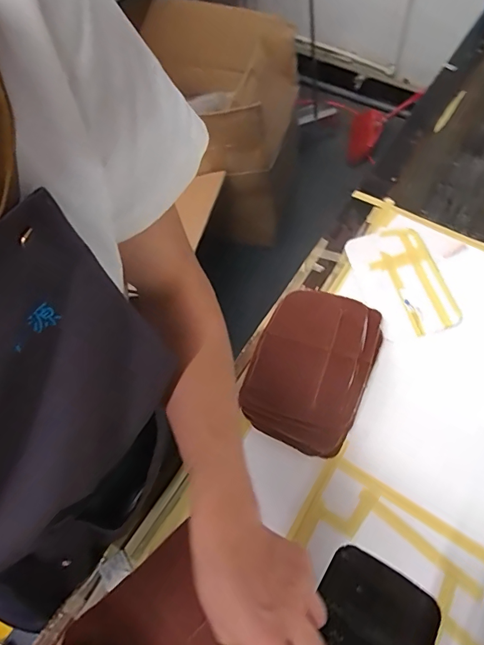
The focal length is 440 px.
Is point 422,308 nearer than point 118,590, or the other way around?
point 118,590

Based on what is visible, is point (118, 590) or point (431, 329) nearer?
point (118, 590)

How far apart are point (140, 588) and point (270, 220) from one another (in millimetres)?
1150

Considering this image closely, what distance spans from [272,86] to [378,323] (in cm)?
104.4

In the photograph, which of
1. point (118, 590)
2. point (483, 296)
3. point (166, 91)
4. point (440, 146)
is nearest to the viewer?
point (166, 91)

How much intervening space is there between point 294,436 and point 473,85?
84.2 centimetres

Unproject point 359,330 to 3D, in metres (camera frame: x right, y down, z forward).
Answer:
(0.171, 0.011, 0.608)

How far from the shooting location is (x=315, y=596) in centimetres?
35.5

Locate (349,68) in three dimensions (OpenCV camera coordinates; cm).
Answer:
(46.7, -109.4, 178.7)

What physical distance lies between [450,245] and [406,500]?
409mm

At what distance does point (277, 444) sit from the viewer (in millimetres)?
575

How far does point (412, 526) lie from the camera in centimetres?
51.2

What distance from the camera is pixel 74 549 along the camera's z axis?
48.3 cm

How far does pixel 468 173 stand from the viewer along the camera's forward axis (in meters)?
0.76

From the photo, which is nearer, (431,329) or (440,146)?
(431,329)

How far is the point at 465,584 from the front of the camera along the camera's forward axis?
1.554 ft

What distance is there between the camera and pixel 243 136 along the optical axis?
3.874 ft

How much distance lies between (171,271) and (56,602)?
38.4 cm

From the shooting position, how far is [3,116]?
0.682 feet

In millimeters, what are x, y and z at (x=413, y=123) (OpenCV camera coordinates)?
(345, -398, 820)

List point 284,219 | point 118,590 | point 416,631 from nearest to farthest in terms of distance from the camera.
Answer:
point 416,631 → point 118,590 → point 284,219

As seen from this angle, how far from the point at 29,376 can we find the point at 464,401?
1.742 ft

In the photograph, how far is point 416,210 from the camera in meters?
0.74
